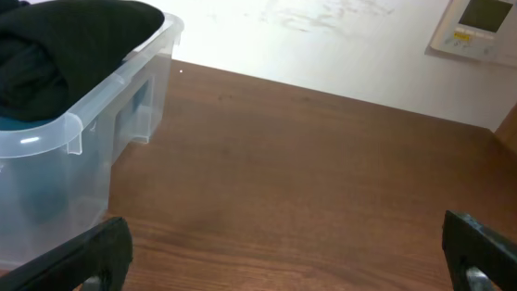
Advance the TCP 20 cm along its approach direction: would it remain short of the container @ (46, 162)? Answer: Nope
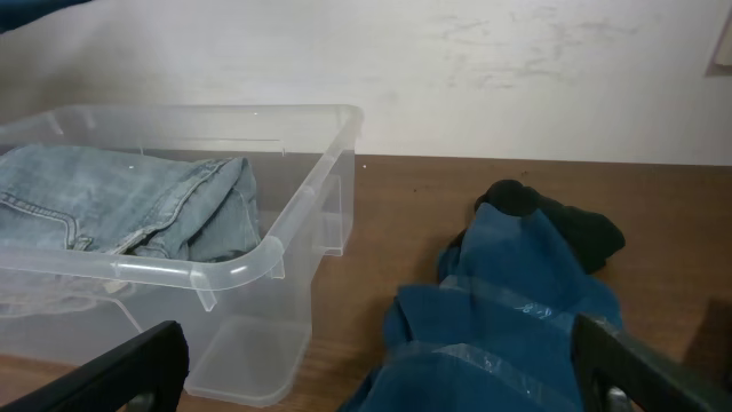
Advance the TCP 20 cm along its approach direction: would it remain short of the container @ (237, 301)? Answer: Nope
